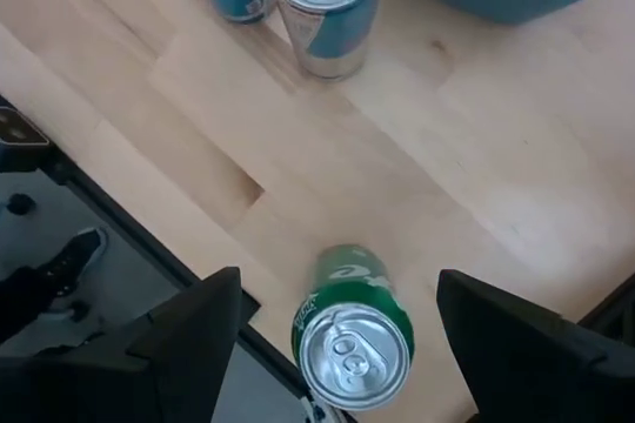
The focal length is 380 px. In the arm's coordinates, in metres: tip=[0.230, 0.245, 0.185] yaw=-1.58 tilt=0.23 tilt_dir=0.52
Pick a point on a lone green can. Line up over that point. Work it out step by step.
Lone green can: at (353, 335)
Where the gripper would land: (346, 199)
Error right in the image ~ 0.005 m
Error up in the image ~ -0.049 m
Image right, in the arm's axes = (cos(yaw), sin(yaw)) = (cos(-1.58), sin(-1.58)) = (-0.009, -1.000)
Image up, in the arm's axes = (-sin(yaw), cos(yaw)) = (1.000, -0.009)
Move = error right * image right + error up * image up = 0.005 * (-0.009, -1.000) + (-0.049) * (1.000, -0.009) = (-0.049, -0.005) m
Target = tip + move = (0.230, 0.245) + (-0.049, -0.005) = (0.181, 0.240) m
Length of the move = sqrt((-0.049)**2 + (-0.005)**2) = 0.049 m
Lined up before moving (within 0.02 m)? 0.049 >= 0.02, so no
